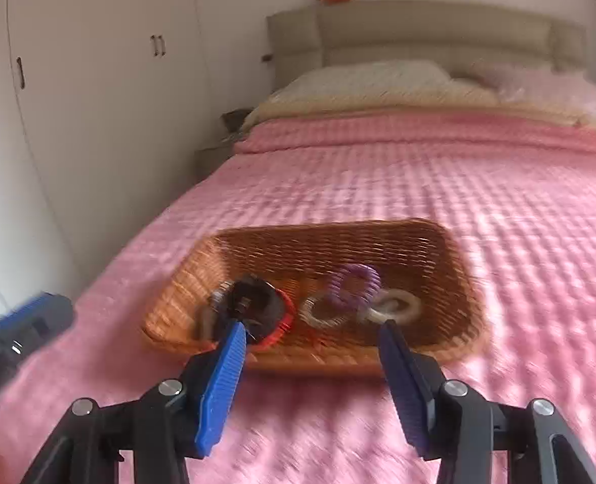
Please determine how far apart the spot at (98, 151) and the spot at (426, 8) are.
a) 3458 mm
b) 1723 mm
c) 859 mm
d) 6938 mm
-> b
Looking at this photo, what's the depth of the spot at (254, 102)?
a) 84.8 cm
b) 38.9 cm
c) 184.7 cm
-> c
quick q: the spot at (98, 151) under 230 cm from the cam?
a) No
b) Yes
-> b
